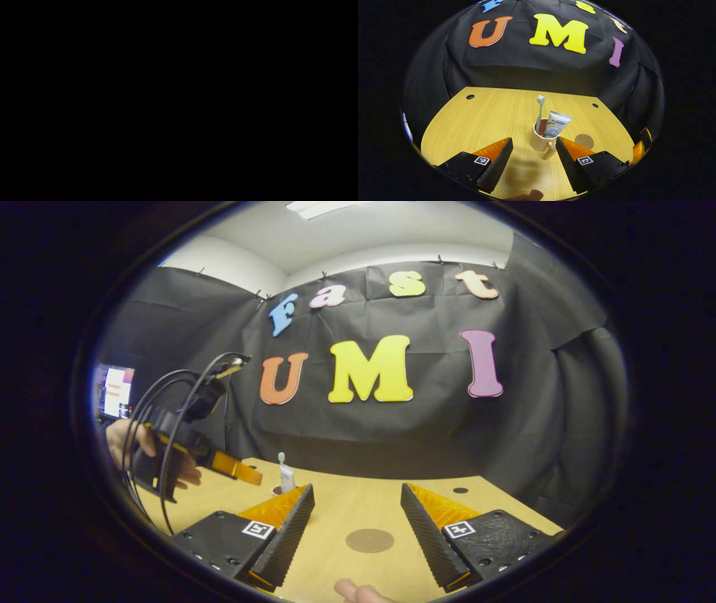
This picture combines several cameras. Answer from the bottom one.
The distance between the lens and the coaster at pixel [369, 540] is 275 millimetres.
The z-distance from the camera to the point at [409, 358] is 655 millimetres.
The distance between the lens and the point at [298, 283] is 1017 millimetres.
